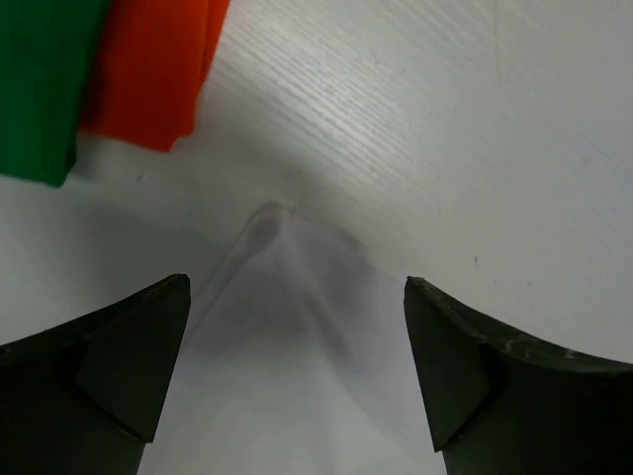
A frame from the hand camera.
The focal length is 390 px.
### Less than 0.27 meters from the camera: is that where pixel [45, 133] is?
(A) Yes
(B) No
A

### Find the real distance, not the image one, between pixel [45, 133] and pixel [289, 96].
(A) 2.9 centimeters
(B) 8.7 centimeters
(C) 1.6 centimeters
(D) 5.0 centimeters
B

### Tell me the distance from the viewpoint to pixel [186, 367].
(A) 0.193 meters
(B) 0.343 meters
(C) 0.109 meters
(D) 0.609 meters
A

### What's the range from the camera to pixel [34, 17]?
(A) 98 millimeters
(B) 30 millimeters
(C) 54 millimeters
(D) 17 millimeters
A

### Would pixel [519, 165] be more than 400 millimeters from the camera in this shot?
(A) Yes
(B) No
B

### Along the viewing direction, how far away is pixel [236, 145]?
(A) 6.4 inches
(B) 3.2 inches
A

